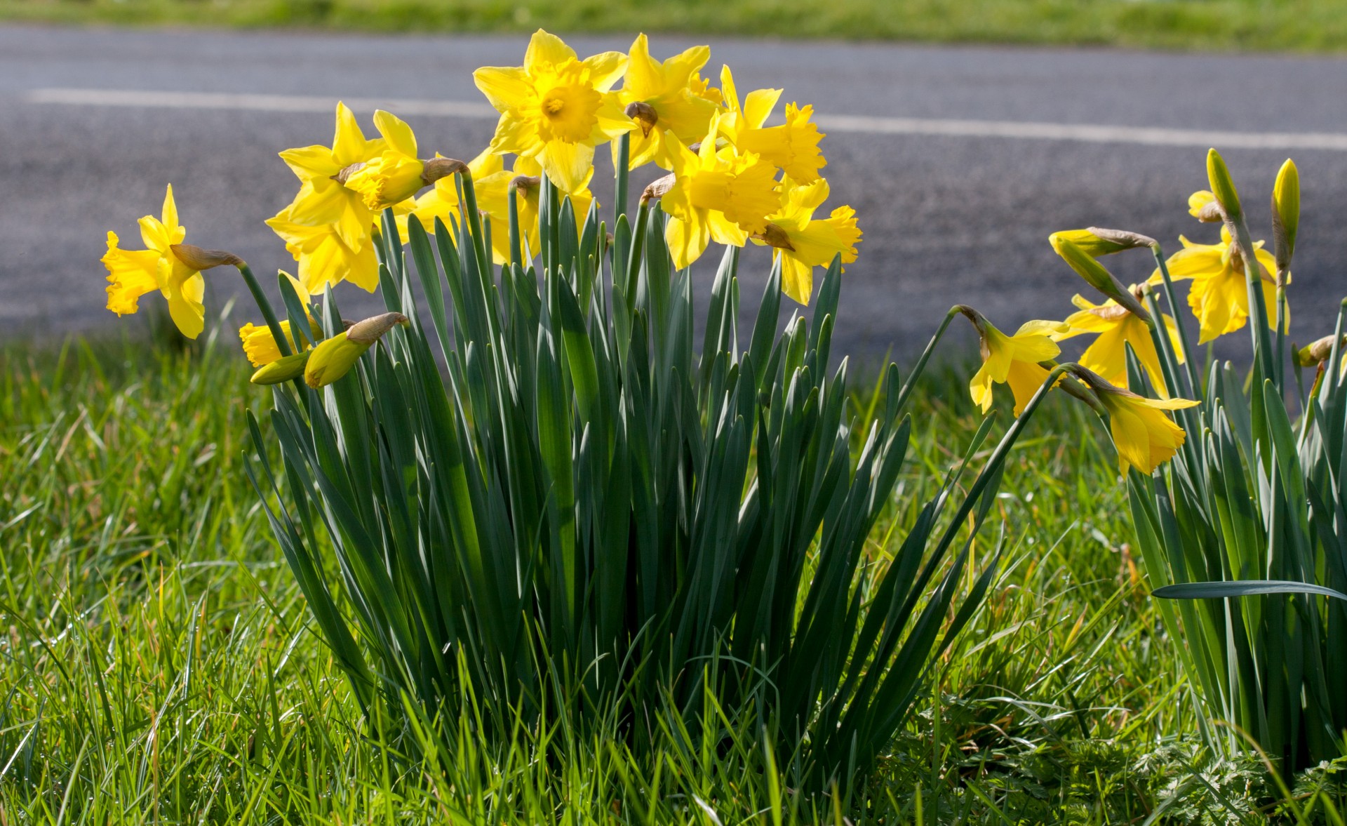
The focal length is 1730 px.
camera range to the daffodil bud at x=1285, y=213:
101.4 cm
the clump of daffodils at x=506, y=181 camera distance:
101.9 cm
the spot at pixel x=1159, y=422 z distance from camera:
92.8 cm
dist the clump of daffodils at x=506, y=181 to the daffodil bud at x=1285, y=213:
45.7 cm
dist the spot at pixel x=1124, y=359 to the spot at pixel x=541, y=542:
37.1 cm
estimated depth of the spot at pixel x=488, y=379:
98.8 cm
